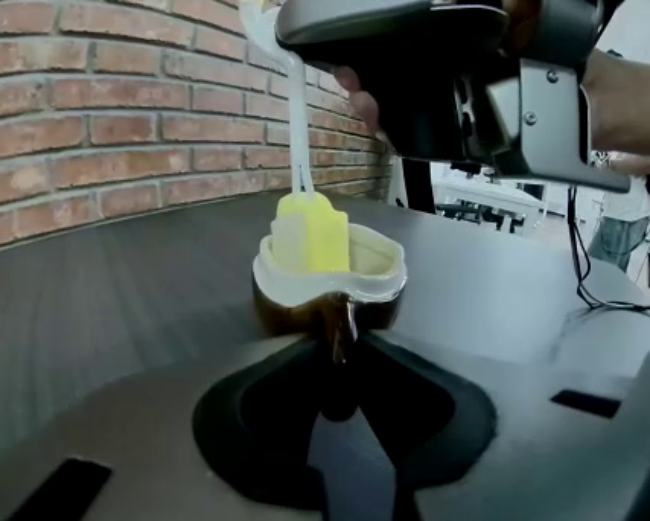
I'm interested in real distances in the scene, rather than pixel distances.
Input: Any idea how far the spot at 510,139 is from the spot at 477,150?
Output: 1.4 inches
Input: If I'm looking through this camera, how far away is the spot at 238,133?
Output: 16.7 inches
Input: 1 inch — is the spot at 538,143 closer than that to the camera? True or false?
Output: false
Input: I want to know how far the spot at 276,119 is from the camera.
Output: 19.0 inches
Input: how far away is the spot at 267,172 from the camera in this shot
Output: 20.8 inches
